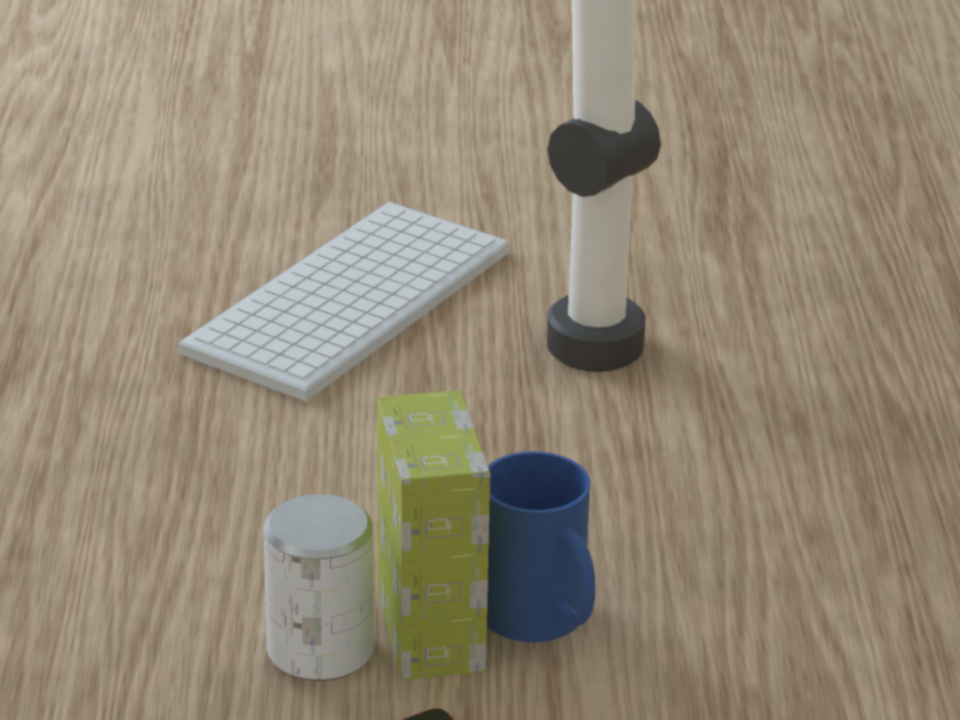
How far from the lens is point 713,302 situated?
2.285 metres

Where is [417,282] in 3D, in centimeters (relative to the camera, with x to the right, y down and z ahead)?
(-5.3, -6.6, 227.2)

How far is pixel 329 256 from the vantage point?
2.308 meters

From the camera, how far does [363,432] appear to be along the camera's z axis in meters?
2.101

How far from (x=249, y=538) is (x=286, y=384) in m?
0.200

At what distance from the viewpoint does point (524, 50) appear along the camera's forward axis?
2.719 meters

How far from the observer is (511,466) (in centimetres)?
187.8

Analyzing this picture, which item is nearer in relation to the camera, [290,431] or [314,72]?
[290,431]

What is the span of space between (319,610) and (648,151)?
0.520 m

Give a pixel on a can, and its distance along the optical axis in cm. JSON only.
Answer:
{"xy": [319, 587], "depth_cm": 178.5}

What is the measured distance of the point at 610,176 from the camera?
6.848 feet

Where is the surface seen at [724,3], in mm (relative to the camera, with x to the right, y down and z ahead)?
(259, -378, 2829)

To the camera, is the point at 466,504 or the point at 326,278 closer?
the point at 466,504

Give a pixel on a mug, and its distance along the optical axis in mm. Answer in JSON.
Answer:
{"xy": [538, 547], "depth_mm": 1830}

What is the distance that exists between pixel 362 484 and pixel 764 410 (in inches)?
13.29

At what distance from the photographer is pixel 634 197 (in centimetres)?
244.8

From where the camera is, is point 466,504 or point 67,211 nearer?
point 466,504

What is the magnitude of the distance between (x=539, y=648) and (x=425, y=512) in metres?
0.164

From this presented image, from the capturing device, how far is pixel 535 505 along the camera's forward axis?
1.900 metres
